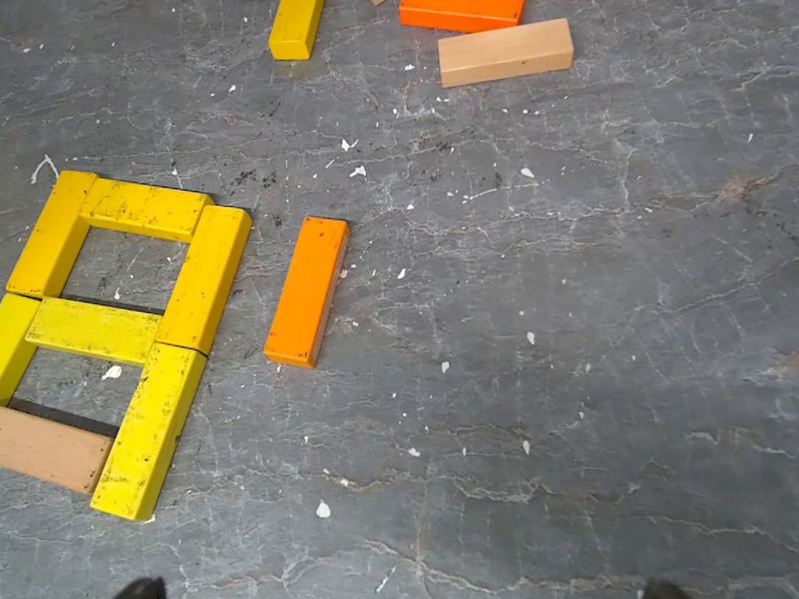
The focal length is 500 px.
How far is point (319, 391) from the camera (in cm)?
28.6
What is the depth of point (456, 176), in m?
0.325
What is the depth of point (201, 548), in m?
0.265
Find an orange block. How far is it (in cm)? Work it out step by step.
Pixel: (304, 305)
Opposite edges: (288, 364), (326, 219)
Apparent size = √((326 − 288)² + (364 − 219)²) = 150 px
True size ≈ 8.8 cm
Depth = focal length × true size / apparent size = 500 × 8.8 / 150 = 29.3 cm
